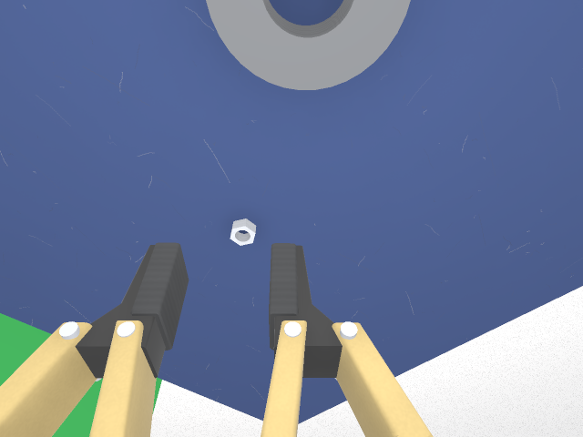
[request] For this image, determine the depth of the nut @ [241, 237].
(1) 21.9 centimetres
(2) 10.9 centimetres
(3) 44.0 centimetres
[reply] (1) 21.9 centimetres
[request] what is distance between point [310, 128] and the nut @ [241, 237]
(1) 7.4 centimetres
(2) 12.4 centimetres
(3) 4.4 centimetres
[reply] (1) 7.4 centimetres
[request] Tell me if point [367, 244] is beyond 40 centimetres from the camera.
(1) Yes
(2) No
[reply] (2) No
[request] What's nearer the camera in this picture, point [263, 170] or point [287, 302]?
(1) point [287, 302]
(2) point [263, 170]
[reply] (1) point [287, 302]
[request] Which one is closer up, point [560, 39] or point [87, 160]?
(1) point [87, 160]
(2) point [560, 39]
[reply] (2) point [560, 39]
